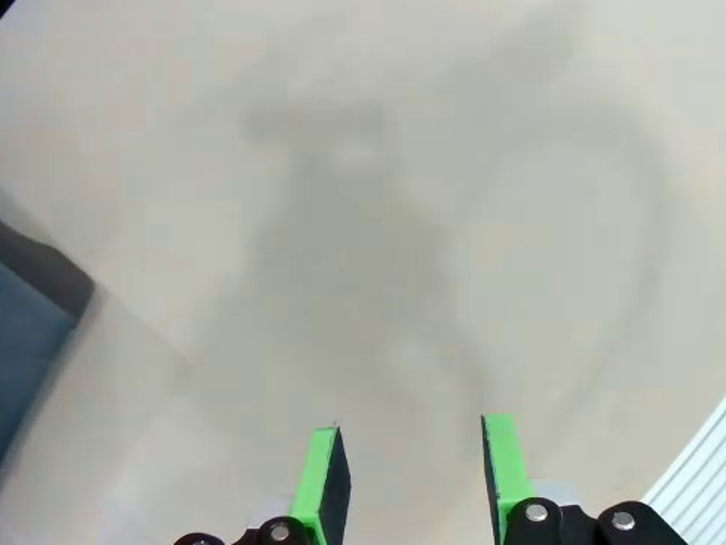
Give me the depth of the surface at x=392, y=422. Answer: 339 mm.
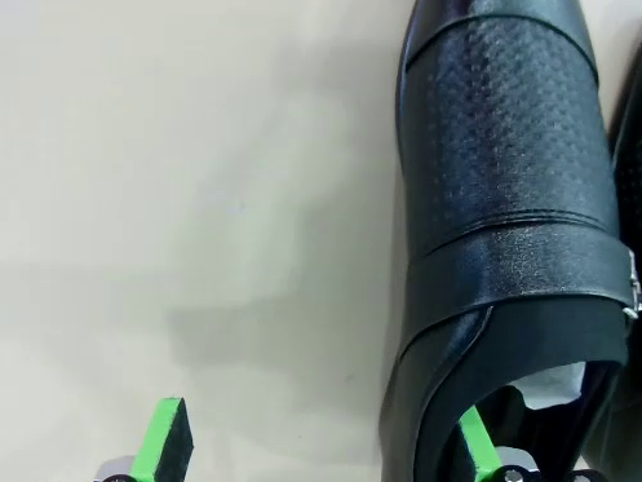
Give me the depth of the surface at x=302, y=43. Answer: 180 mm.
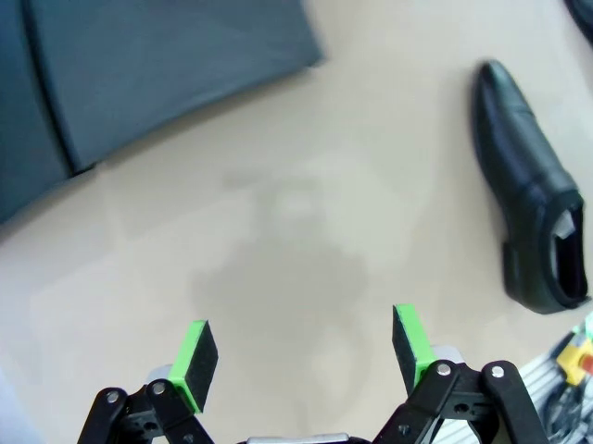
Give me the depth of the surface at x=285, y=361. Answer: 309 mm.
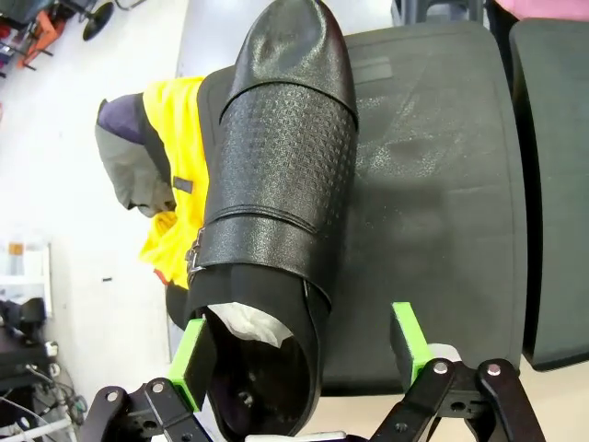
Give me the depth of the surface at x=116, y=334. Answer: 1575 mm.
